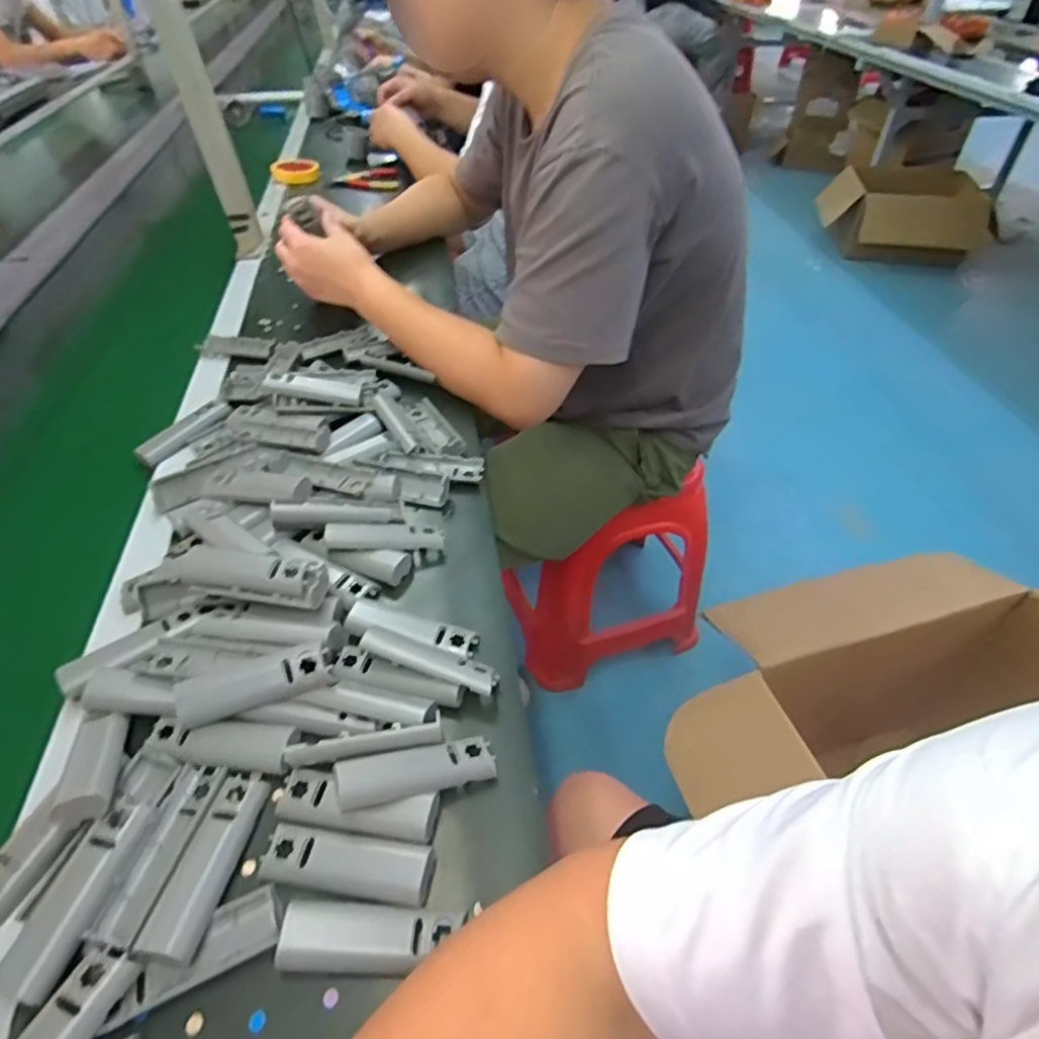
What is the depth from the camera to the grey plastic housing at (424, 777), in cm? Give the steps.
Opposite edges: (335, 788), (495, 758)
Actual size parallel to the image plane: about 10.5 cm
Apparent size = sqrt((495 - 335)^2 + (788 - 758)^2) = 163 px
Focal length: about 620 px
Distance = focal length * actual size / apparent size = 620 * 10.5 / 163 = 39.9 cm
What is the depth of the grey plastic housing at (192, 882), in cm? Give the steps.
Opposite edges: (257, 777), (157, 962)
Actual size parallel to the image plane: about 12.5 cm
Apparent size = sqrt((257 - 157)^2 + (962 - 777)^2) = 210 px
Distance = focal length * actual size / apparent size = 620 * 12.5 / 210 = 36.9 cm
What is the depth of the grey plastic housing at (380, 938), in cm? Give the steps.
Opposite edges: (282, 920), (458, 929)
Actual size parallel to the image plane: about 9.8 cm
Apparent size = sqrt((458 - 282)^2 + (929 - 920)^2) = 176 px
Distance = focal length * actual size / apparent size = 620 * 9.8 / 176 = 34.5 cm
